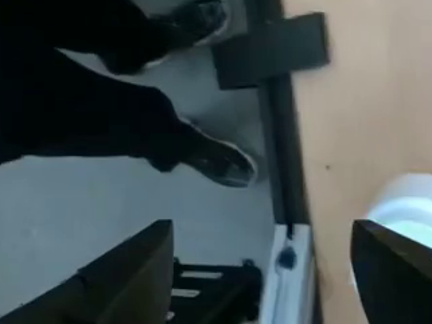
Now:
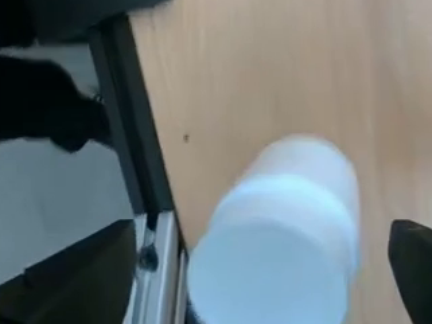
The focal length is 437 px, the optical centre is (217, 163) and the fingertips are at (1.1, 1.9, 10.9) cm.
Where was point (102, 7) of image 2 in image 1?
[273, 67]
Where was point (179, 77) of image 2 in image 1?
[327, 122]
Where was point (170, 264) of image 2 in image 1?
[306, 265]
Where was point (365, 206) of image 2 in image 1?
out of view
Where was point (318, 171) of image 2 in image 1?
out of view
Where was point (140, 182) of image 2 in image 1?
[284, 199]
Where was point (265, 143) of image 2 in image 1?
[393, 176]
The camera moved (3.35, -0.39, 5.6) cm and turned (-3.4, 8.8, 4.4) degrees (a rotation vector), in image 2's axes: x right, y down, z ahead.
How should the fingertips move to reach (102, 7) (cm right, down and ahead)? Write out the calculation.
In image 1: (273, 67)
Lens distortion: small
With the camera's turn undone = (273, 67) rotated by (3.4, -8.8, -4.4) degrees = (197, 39)
Disparity in x = 197 - 102 = 95 px
Pixels from centre = 197 - 217 = -20 px
Depth = (focal length · move right - pixels from centre · move ahead) / disparity = (437 · 3.35 - (-20) · 5.6) / 95 = (1463.95 - (-112)) / 95 = 1575.95 / 95 = 16.6 cm
Right of the camera = (x - centre x) · depth / focal length = (102 - 217) · 16.6 / 437 = -4.4 cm
Down from the camera = (y - centre y) · depth / focal length = (7 - 163) · 16.6 / 437 = -5.9 cm
From the fingertips = (right, down, depth) - fingertips = (-4.4, -5.9, 16.6) - (1.1, 1.9, 10.9) = (-5.5, -7.8, 5.7) cm
Between the fingers? no
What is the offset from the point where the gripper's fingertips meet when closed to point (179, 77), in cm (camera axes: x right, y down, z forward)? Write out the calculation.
In image 1: (327, 122)
Lens distortion: small
With the camera's turn undone = (327, 122) rotated by (3.4, -8.8, -4.4) degrees = (254, 91)
Disparity in x = 254 - 179 = 75 px
Pixels from centre = 254 - 217 = 37 px
Depth = (focal length · move right - pixels from centre · move ahead) / disparity = (437 · 3.35 - 37 · 5.6) / 75 = (1463.95 - 207.2) / 75 = 1256.75 / 75 = 16.8 cm
Right of the camera = (x - centre x) · depth / focal length = (179 - 217) · 16.8 / 437 = -1.5 cm
Down from the camera = (y - centre y) · depth / focal length = (77 - 163) · 16.8 / 437 = -3.3 cm
From the fingertips = (right, down, depth) - fingertips = (-1.5, -3.3, 16.8) - (1.1, 1.9, 10.9) = (-2.6, -5.2, 5.9) cm
Between the fingers? no
